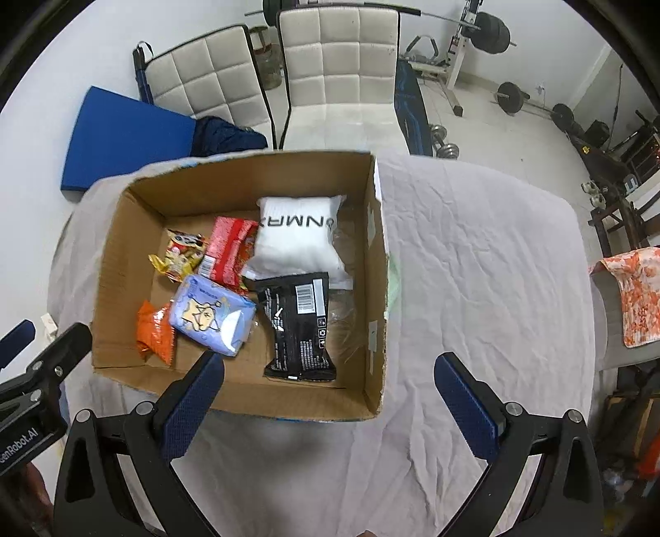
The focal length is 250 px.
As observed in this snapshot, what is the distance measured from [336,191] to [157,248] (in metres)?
0.292

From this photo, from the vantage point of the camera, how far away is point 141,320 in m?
0.266

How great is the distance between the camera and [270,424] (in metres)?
0.275

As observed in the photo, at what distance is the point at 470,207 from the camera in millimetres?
331

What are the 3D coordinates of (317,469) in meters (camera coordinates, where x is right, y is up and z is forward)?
(-0.013, -0.239, 0.257)

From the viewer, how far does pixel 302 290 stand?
276 millimetres

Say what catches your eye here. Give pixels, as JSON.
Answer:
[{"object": "open cardboard box", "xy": [375, 298]}]

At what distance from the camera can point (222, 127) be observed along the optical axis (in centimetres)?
70.0

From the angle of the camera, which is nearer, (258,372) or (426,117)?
(258,372)

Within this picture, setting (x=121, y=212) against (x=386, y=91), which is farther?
(x=386, y=91)

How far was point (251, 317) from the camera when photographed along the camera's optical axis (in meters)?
0.282

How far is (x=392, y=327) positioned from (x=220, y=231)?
0.253 metres

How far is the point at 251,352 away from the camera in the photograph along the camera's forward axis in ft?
0.986

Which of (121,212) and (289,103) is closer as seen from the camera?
(121,212)

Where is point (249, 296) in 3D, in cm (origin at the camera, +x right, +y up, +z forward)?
(-10.0, -2.0, 31.5)

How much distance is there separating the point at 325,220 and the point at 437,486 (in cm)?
38.2

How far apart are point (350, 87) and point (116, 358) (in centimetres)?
101.8

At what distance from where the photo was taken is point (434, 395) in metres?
0.278
